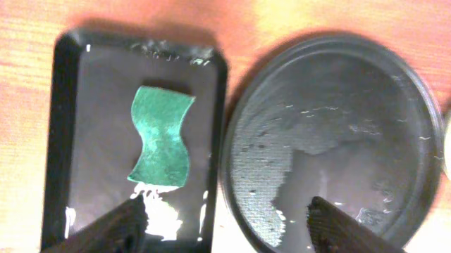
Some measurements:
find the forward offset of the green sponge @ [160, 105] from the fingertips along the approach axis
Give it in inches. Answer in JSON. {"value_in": 7.3}
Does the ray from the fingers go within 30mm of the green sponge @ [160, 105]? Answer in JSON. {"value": false}
